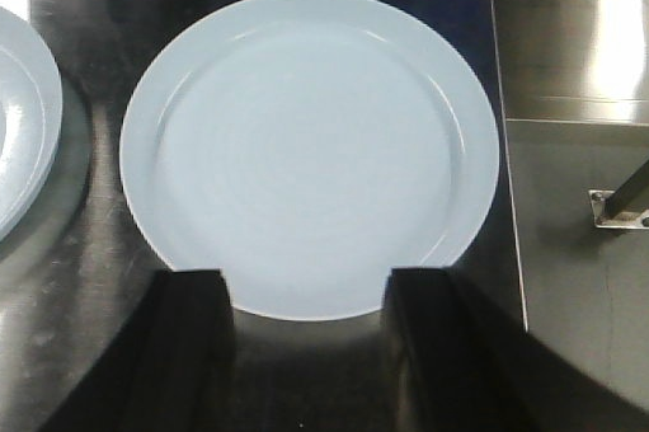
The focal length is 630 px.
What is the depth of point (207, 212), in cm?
30.5
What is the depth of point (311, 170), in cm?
31.7
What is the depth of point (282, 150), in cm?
32.3
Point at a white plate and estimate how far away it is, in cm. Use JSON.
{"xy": [311, 145], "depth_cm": 32.4}
